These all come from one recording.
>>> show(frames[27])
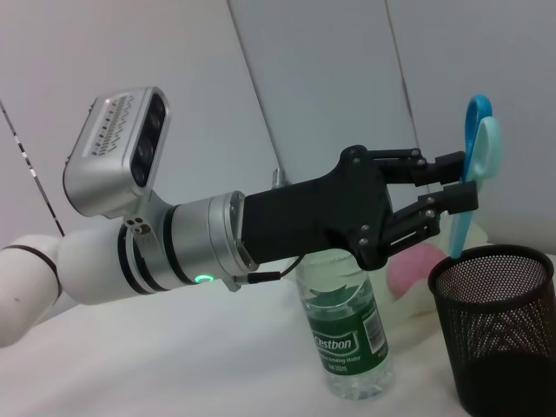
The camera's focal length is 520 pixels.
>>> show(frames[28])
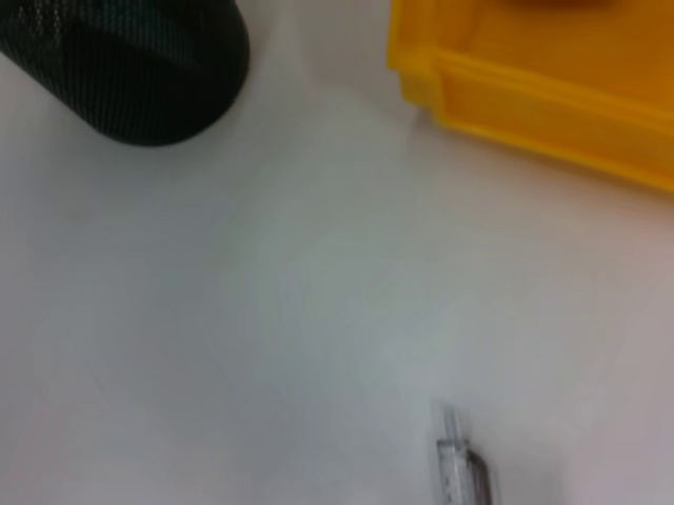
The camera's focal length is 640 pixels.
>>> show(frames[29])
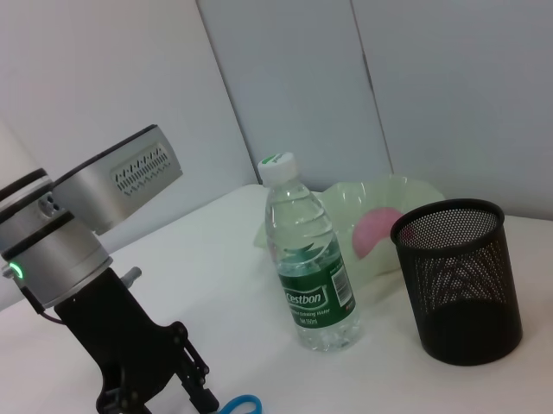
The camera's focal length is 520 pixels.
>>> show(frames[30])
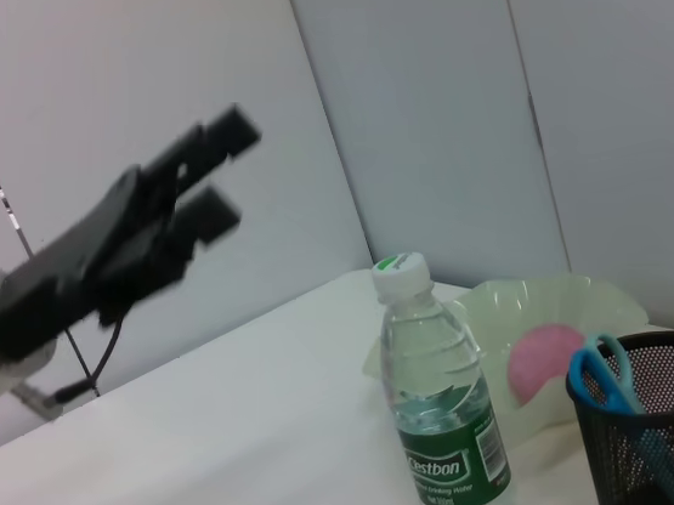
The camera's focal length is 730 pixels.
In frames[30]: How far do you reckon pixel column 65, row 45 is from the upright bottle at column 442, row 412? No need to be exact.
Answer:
0.63 m.
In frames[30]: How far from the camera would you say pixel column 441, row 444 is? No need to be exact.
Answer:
0.42 m.
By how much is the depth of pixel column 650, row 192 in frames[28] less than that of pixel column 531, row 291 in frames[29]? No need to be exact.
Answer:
0.23 m.
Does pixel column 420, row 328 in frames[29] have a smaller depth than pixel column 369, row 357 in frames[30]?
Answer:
Yes.
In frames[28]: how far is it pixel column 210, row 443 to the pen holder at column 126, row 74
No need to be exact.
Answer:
0.13 m.
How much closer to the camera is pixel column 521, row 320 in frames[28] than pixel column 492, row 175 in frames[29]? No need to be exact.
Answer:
0.37 m.
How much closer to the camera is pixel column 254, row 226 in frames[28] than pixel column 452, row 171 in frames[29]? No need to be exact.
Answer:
0.39 m.
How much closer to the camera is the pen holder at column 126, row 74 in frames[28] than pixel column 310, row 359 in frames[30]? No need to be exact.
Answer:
0.57 m.
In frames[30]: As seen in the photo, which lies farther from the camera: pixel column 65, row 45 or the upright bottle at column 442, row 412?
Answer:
Pixel column 65, row 45.
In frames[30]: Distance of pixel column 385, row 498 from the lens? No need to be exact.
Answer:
0.51 m.
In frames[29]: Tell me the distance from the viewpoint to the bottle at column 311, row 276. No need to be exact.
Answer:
0.44 m.
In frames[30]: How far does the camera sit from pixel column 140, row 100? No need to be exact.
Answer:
0.87 m.
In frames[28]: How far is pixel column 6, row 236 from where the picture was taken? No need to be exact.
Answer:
0.26 m.
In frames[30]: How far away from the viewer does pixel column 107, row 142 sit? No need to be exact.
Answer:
0.86 m.
